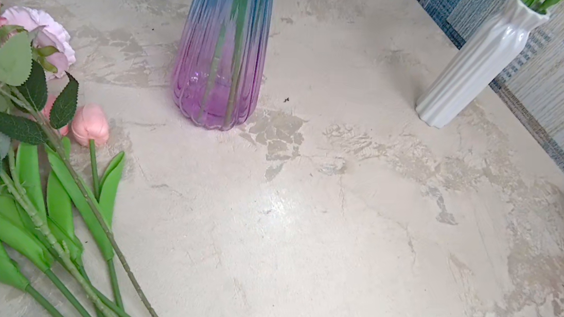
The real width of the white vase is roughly six centimetres.
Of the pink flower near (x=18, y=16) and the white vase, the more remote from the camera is the white vase.
